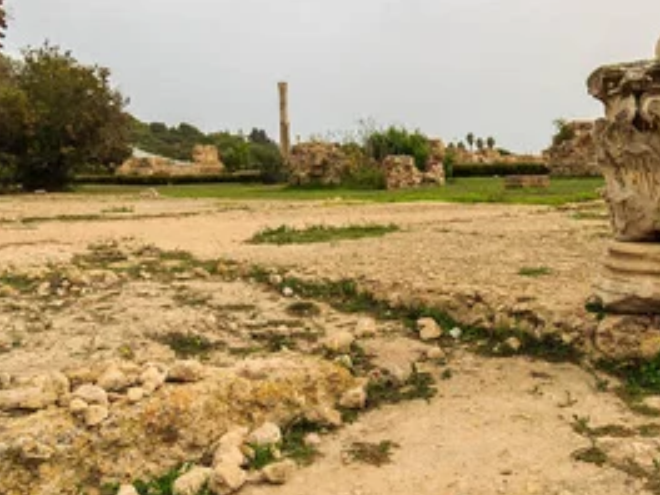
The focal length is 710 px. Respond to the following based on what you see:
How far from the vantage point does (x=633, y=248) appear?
12.8ft

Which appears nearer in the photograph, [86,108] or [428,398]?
[428,398]

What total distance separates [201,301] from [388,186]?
1621cm

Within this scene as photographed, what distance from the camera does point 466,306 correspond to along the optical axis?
4575 millimetres

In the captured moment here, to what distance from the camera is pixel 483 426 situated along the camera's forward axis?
294 cm

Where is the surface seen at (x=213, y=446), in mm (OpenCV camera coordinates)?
(-412, 729, 2839)

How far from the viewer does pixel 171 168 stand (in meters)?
33.1

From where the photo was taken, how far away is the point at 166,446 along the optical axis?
110 inches

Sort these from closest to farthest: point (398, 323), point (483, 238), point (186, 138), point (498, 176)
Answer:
point (398, 323) → point (483, 238) → point (498, 176) → point (186, 138)

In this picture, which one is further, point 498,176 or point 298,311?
point 498,176

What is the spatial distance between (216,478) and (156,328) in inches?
81.7

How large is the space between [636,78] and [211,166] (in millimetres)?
30337

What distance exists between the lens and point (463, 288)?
4845 mm

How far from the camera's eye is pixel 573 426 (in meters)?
2.83

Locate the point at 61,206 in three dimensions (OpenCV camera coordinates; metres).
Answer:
(-5.69, -0.98, 16.34)

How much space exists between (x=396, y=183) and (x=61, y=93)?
10757 millimetres

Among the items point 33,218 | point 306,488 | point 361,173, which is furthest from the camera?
point 361,173

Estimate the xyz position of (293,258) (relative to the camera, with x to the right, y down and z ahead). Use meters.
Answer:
(-0.31, 0.09, 7.03)

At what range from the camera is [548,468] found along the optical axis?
247 cm

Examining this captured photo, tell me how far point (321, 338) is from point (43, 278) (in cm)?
295

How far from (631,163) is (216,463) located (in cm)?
282

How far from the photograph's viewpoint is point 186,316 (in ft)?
15.9

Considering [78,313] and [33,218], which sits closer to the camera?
[78,313]
